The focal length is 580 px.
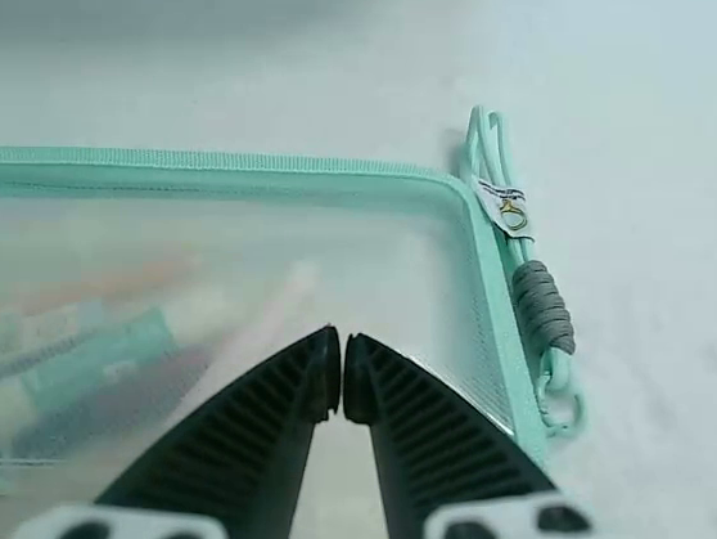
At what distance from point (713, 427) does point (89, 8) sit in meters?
0.378

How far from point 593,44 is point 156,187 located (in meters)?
0.239

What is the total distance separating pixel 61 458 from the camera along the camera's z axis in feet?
0.633

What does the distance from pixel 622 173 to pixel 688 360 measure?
0.091 m

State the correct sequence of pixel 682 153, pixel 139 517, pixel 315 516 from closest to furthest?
1. pixel 139 517
2. pixel 315 516
3. pixel 682 153

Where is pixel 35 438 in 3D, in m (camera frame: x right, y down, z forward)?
(-0.107, 0.056, 0.196)

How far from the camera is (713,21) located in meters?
0.321

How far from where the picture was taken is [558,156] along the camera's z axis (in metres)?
0.268

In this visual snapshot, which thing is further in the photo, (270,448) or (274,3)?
(274,3)

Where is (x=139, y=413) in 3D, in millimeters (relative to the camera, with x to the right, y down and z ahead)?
(-75, 49, 202)

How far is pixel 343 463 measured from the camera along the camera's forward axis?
7.63 inches

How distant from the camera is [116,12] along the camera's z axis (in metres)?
0.342

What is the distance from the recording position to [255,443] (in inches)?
3.82

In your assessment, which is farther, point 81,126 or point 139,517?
point 81,126

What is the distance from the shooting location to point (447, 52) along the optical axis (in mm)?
313

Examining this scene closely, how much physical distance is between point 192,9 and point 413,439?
321 millimetres

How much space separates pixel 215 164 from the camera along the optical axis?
25.6 centimetres

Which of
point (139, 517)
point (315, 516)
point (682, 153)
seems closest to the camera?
point (139, 517)

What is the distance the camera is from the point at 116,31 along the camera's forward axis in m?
0.332

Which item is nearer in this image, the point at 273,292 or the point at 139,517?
the point at 139,517

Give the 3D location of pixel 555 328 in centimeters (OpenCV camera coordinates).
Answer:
(6.8, 2.0, 20.1)

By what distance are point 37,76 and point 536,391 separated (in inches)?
11.70

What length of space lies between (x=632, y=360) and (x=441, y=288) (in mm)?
73
